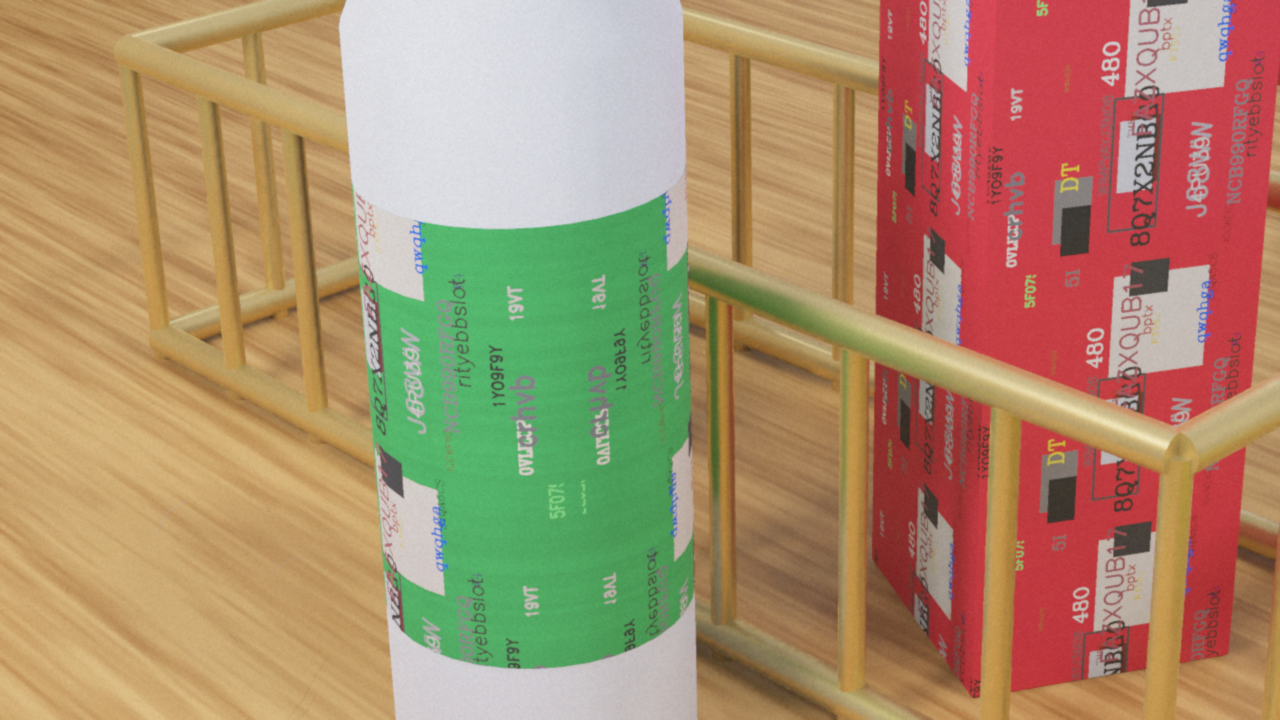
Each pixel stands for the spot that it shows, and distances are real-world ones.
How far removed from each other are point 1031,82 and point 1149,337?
3.01 inches

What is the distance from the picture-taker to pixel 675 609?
58.0cm

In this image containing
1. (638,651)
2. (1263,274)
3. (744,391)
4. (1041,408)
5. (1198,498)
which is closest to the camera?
(1041,408)

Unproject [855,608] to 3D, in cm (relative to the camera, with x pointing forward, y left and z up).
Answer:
(59.4, -5.3, -6.1)

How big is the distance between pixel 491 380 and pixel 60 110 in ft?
1.954

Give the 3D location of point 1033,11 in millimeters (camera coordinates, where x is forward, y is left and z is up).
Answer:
(546, -89, 79)

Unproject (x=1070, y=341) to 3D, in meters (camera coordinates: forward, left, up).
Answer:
(0.584, -0.104, 0.004)

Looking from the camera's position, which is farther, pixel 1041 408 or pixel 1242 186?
pixel 1242 186

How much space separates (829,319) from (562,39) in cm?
10.3

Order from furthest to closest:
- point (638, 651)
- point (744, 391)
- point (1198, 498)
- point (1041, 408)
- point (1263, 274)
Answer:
point (1263, 274)
point (744, 391)
point (1198, 498)
point (638, 651)
point (1041, 408)

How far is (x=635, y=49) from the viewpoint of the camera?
0.514m

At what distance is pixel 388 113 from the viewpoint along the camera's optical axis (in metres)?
0.518

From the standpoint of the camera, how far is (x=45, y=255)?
3.006 feet

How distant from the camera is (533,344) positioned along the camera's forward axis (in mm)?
530

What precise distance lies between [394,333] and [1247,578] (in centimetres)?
26.7

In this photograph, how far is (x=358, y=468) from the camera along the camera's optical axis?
74.8cm

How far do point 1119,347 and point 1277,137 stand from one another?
1.457ft

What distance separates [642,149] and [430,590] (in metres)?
0.118

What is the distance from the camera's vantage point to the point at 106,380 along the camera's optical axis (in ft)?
2.664

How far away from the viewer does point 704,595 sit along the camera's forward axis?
2.204 ft

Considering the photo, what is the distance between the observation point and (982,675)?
565mm

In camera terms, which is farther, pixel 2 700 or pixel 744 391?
pixel 744 391
